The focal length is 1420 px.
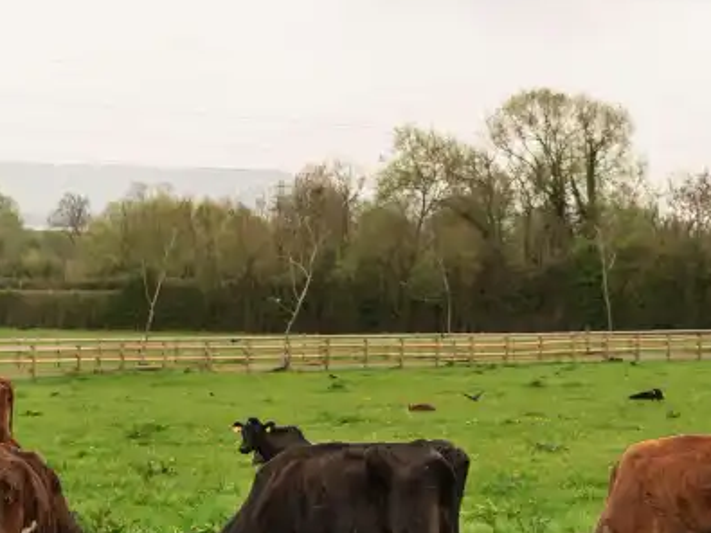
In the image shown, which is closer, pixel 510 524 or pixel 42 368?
pixel 510 524

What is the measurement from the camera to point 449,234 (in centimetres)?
6000

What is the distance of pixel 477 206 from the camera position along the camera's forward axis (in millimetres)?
62586

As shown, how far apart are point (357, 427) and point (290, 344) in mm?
16034

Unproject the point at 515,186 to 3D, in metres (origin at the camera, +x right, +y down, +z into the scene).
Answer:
(7.20, -3.59, 63.38)

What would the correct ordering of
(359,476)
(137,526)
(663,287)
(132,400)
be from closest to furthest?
(359,476) < (137,526) < (132,400) < (663,287)

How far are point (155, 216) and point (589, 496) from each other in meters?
50.9

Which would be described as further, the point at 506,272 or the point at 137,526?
the point at 506,272

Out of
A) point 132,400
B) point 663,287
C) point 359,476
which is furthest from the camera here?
point 663,287

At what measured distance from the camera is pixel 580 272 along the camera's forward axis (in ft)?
193

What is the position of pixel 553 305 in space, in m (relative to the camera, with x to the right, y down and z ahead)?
(8.36, 1.65, 59.52)

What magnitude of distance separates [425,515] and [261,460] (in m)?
8.39

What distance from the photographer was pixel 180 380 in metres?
36.6

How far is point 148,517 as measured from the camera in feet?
51.7

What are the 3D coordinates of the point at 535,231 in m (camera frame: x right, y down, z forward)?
(7.98, -1.55, 62.51)

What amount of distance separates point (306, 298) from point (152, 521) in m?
46.0

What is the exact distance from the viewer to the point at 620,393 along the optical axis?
32128 mm

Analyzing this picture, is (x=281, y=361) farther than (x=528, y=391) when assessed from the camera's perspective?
Yes

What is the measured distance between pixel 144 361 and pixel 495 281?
891 inches

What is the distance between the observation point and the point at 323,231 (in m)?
62.1

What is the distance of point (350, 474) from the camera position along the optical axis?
10642mm

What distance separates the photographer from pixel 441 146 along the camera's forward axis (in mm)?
64150

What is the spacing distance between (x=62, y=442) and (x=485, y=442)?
6781mm
